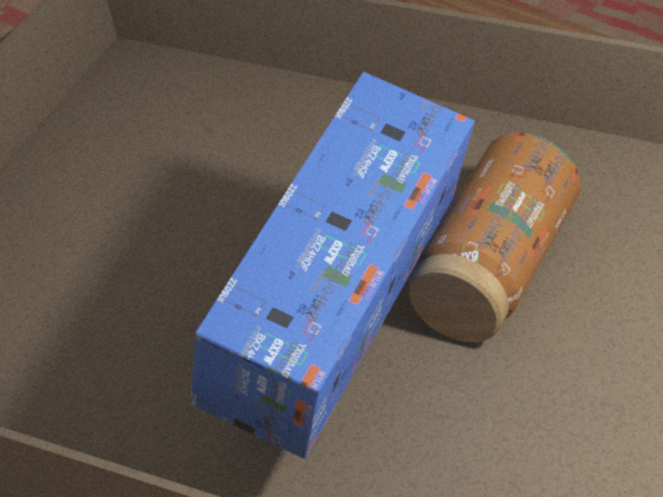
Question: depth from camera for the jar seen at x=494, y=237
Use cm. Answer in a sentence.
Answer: The photo places the jar seen at x=494, y=237 at a depth of 96.4 centimeters.

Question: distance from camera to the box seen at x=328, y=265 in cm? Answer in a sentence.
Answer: Relative to the camera, the box seen at x=328, y=265 sits at a depth of 88.6 centimeters.

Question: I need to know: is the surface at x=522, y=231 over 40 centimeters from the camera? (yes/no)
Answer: yes

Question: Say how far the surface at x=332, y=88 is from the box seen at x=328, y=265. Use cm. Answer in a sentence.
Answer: The surface at x=332, y=88 and the box seen at x=328, y=265 sit about 31.5 centimeters from each other.

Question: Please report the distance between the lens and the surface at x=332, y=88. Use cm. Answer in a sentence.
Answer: From the viewpoint of this photo, the surface at x=332, y=88 is 117.8 centimeters away.

